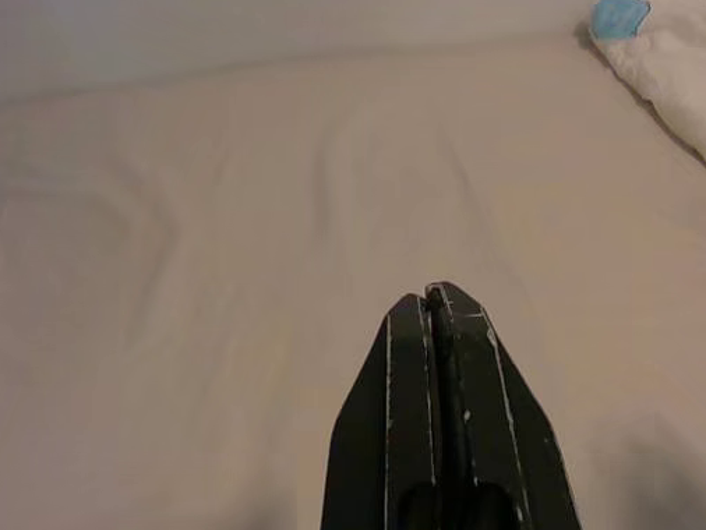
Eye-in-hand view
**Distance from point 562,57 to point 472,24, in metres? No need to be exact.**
0.15

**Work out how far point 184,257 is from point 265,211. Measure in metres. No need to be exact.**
0.10

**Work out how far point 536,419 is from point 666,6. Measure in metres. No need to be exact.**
0.93

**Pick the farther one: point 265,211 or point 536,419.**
point 265,211

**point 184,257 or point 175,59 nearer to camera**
point 184,257

